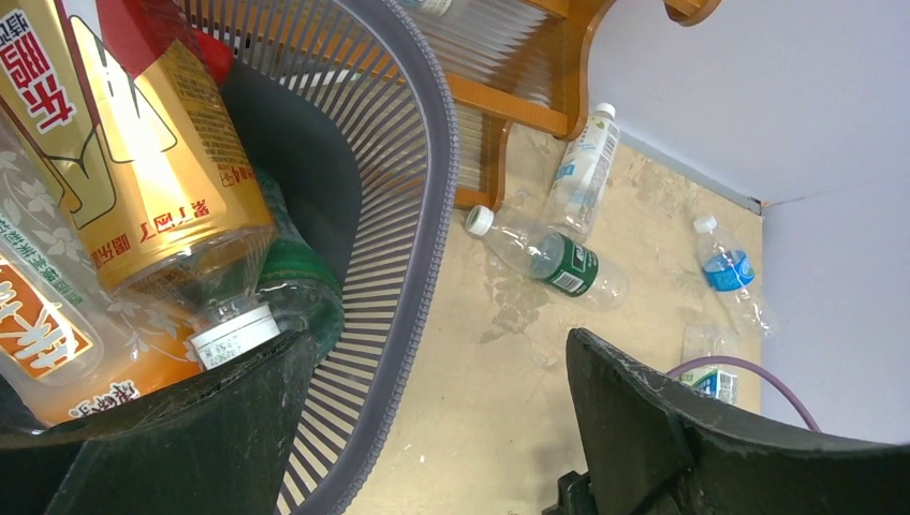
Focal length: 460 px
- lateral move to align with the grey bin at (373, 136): 4.1 centimetres to the left
